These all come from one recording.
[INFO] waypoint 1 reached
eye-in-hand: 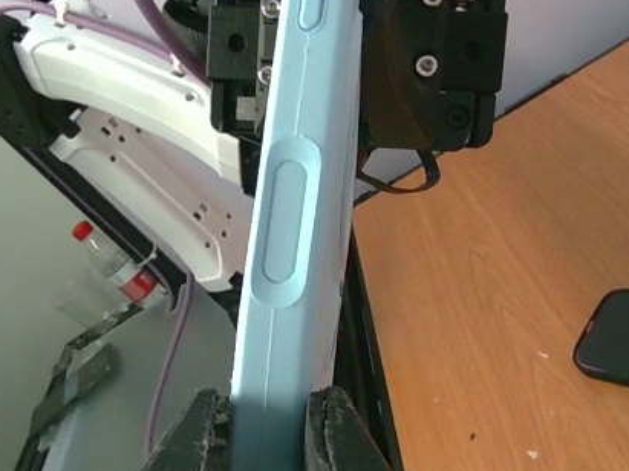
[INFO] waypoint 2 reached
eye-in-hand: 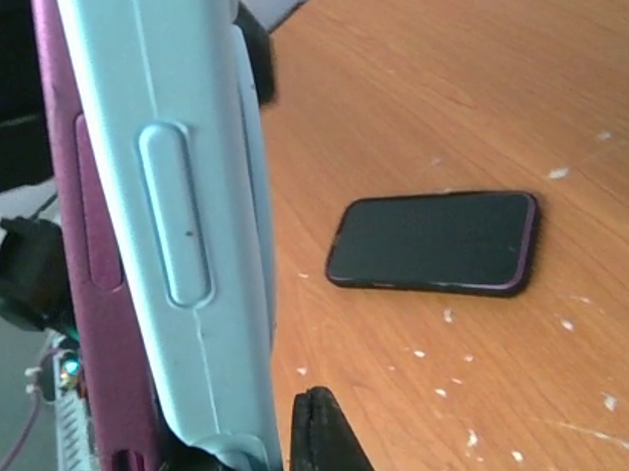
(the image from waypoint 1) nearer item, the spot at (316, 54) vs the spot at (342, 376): spot at (316, 54)
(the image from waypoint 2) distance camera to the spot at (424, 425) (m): 0.377
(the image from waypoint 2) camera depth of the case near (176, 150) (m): 0.049
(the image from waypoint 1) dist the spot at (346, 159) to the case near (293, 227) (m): 0.015
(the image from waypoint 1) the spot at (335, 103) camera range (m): 0.094
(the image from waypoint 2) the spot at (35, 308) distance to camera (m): 0.486
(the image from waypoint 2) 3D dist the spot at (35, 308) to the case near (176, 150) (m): 0.495
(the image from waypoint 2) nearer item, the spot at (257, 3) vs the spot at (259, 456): spot at (259, 456)
